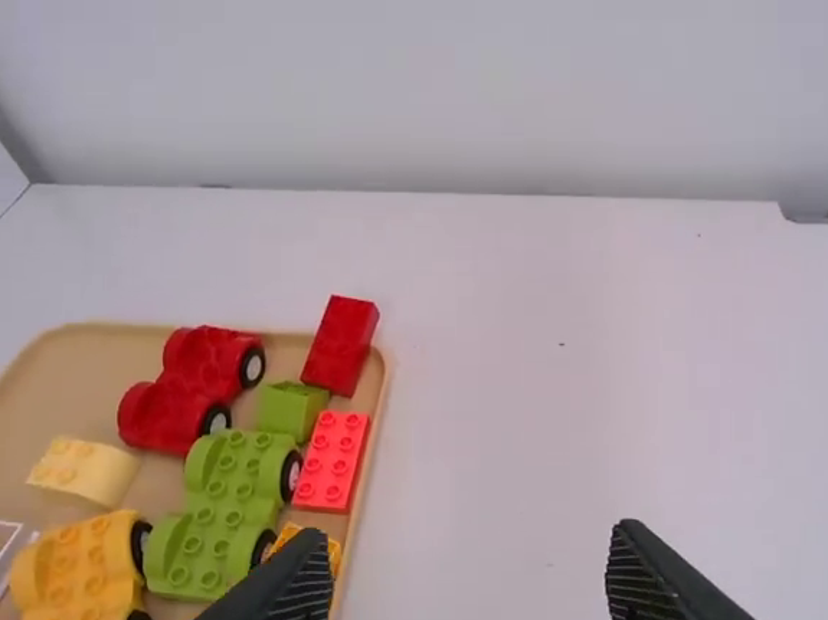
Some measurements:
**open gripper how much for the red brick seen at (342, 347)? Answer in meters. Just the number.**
0.038

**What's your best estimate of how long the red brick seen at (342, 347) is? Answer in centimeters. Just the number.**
6.3

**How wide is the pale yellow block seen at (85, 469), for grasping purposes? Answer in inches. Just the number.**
1.3

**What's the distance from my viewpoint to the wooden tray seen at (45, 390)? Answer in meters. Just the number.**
0.383

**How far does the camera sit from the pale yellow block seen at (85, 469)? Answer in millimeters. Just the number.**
322

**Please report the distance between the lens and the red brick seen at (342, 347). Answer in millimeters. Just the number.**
363

